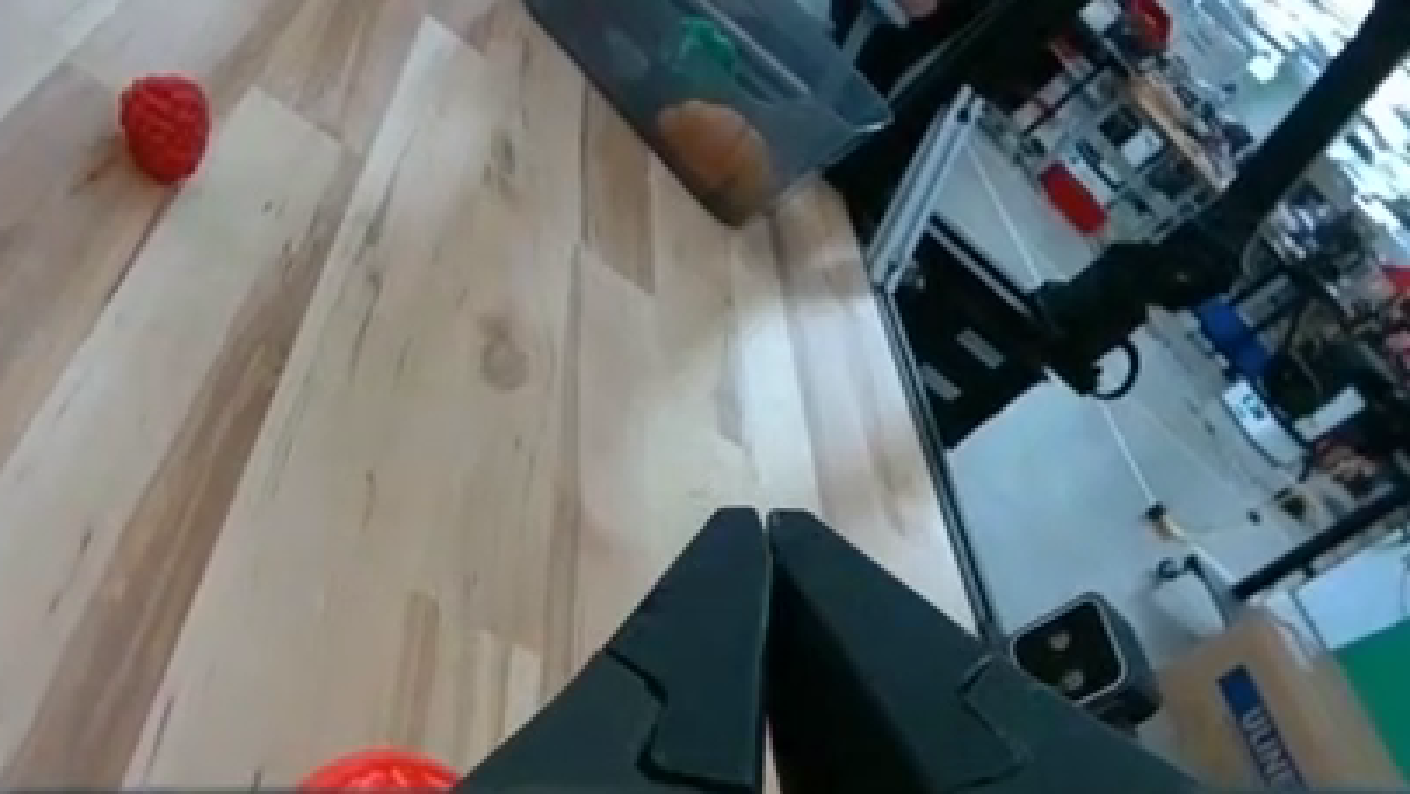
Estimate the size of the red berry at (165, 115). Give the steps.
Actual size ≈ 2.9 cm
Endpoints: (165, 74), (165, 182)
Size in the image = 182 − 74 = 108 px
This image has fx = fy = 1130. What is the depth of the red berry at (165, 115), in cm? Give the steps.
Depth = focal length × actual size / size in the image = 1130 × 2.9 / 108 = 30.3 cm
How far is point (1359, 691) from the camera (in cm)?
286.3
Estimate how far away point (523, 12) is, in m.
0.594
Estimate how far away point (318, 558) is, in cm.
26.4
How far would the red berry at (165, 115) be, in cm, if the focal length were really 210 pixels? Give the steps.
Depth = focal length × actual size / size in the image = 210 × 2.9 / 108 = 5.6 cm
